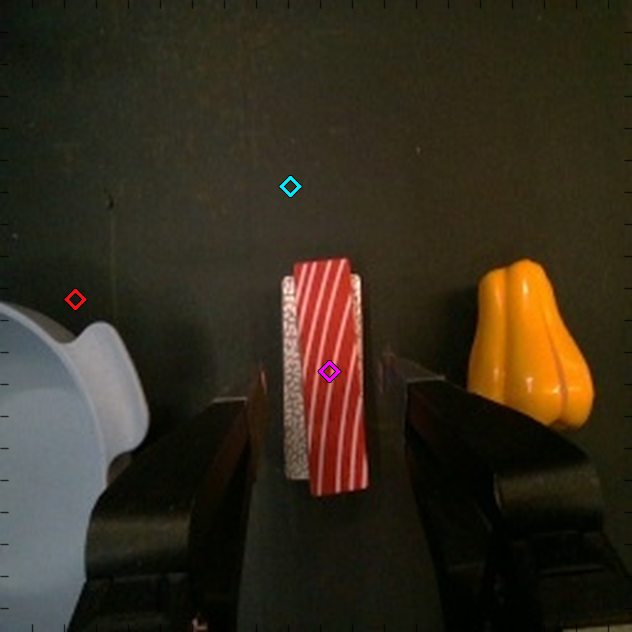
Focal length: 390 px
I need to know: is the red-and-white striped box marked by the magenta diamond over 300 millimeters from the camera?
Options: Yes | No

No

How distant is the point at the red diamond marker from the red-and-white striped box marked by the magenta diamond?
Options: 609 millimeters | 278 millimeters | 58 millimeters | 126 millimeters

126 millimeters

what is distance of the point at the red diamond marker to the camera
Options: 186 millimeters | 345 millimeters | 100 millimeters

186 millimeters

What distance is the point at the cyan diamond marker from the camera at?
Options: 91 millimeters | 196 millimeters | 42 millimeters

196 millimeters

